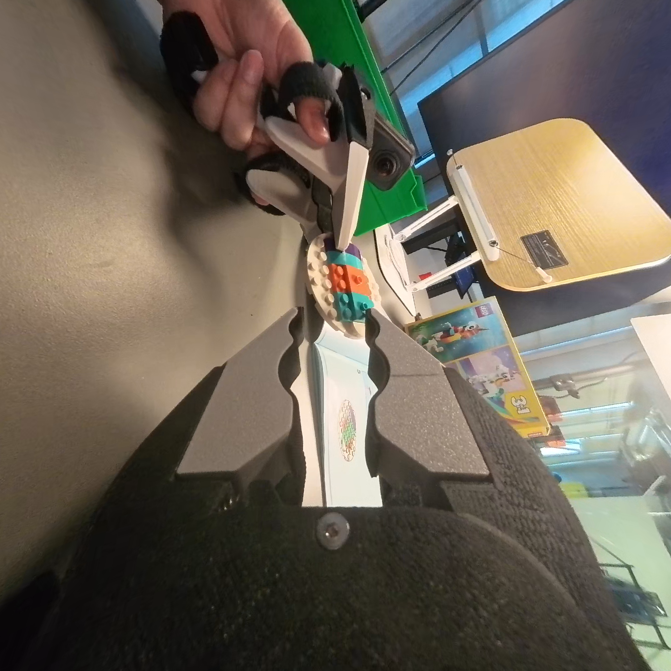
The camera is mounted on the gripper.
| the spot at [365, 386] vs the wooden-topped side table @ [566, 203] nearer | The spot at [365, 386] |
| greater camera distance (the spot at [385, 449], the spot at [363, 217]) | The spot at [363, 217] |
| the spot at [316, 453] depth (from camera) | 7.4 in |
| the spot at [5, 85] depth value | 4.1 in |
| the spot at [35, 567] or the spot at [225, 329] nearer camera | The spot at [35, 567] |
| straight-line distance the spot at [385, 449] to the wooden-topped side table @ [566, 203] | 22.3 in |
